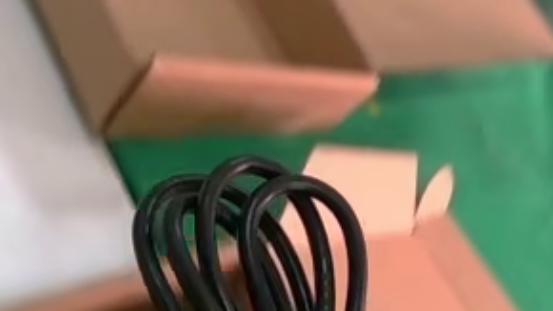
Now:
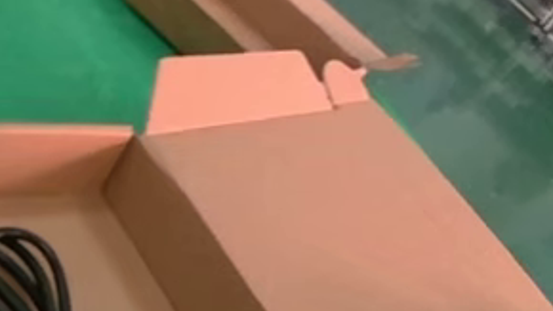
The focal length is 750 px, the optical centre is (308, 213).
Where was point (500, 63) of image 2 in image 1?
out of view
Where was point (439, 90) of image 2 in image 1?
out of view
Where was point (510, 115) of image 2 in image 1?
out of view
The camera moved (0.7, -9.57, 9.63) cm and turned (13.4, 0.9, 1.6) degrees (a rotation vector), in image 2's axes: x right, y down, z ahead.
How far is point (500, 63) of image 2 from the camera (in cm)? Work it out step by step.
In image 1: out of view, so can't triangulate
Depth by eye ≈ 419.1 cm
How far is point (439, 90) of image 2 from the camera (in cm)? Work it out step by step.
In image 1: out of view, so can't triangulate
Depth by eye ≈ 320.2 cm
